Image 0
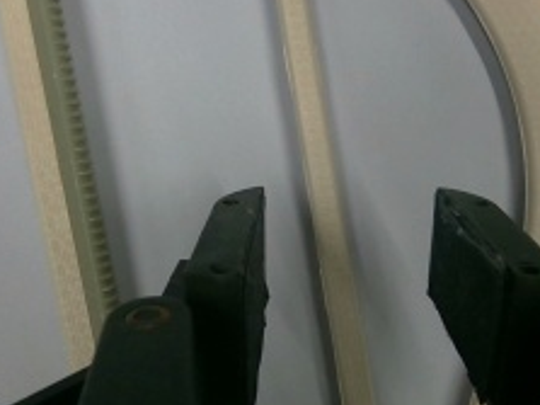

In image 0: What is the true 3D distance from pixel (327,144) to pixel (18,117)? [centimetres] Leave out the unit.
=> 6.7
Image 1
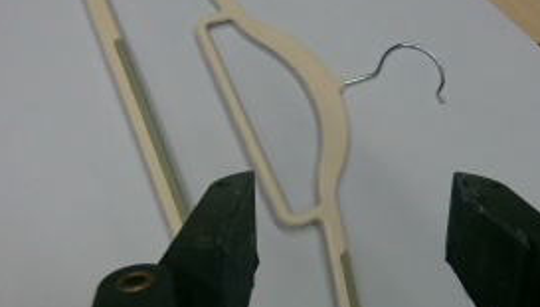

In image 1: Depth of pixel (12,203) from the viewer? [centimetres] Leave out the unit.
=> 24.7
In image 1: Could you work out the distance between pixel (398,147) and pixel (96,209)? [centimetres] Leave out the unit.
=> 18.6
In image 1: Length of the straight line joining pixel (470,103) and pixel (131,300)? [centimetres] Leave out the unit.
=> 28.6
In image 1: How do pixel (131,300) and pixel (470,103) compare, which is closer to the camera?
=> pixel (131,300)
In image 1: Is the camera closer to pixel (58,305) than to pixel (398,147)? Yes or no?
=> Yes
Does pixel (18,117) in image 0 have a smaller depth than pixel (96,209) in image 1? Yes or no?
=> Yes
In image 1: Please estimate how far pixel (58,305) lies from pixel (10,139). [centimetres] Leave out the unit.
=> 9.9
